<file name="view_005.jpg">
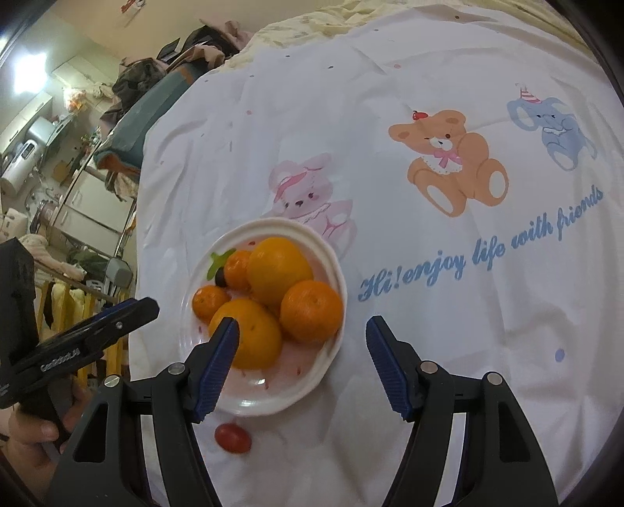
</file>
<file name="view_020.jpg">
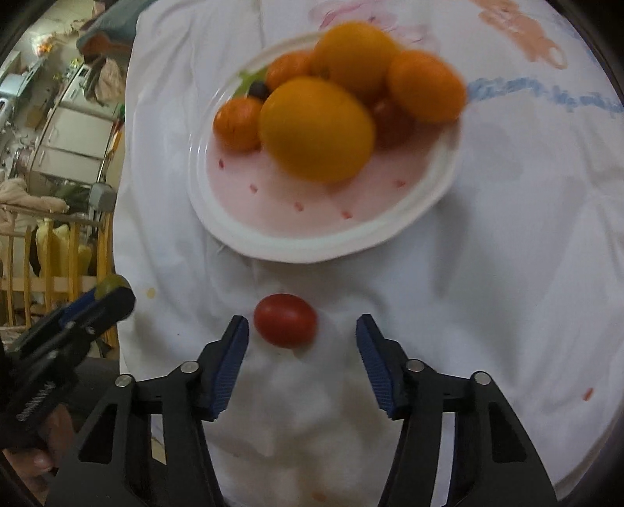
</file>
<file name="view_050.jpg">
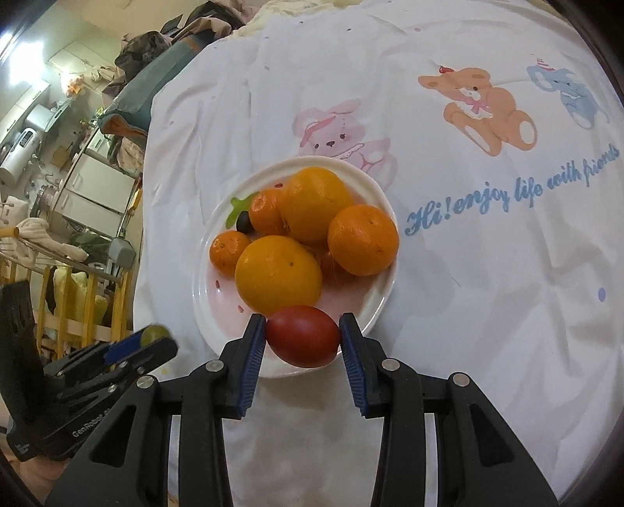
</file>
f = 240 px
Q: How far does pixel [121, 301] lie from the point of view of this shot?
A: 110.6 cm
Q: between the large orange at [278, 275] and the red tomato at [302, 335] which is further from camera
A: the large orange
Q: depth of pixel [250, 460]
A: 15.8 cm
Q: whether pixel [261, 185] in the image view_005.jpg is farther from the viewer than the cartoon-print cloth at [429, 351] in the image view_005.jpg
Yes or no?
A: yes
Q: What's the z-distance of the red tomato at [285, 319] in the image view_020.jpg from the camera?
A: 12.9 cm
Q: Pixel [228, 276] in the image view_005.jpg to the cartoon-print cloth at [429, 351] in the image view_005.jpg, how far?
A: 19.2 cm
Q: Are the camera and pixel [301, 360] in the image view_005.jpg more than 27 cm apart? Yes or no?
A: no
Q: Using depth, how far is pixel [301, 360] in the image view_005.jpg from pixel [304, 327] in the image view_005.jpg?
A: 5.2 cm
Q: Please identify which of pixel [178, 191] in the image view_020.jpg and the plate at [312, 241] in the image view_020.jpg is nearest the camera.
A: the plate at [312, 241] in the image view_020.jpg
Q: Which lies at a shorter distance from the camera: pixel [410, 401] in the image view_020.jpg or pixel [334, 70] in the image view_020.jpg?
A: pixel [410, 401] in the image view_020.jpg
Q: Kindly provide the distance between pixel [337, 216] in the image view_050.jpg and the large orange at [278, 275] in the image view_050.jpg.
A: 5.3 cm
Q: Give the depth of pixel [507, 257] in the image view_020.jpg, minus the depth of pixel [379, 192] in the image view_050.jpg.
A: -7.9 cm
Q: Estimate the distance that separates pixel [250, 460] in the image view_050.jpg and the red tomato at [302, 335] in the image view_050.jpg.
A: 16.4 cm
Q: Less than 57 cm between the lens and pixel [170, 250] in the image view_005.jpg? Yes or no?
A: yes
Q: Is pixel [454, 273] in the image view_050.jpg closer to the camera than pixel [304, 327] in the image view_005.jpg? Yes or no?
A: yes
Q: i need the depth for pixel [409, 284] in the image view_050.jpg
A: 15.0 cm
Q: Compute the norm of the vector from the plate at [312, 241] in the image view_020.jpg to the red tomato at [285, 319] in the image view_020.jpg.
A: 4.5 cm
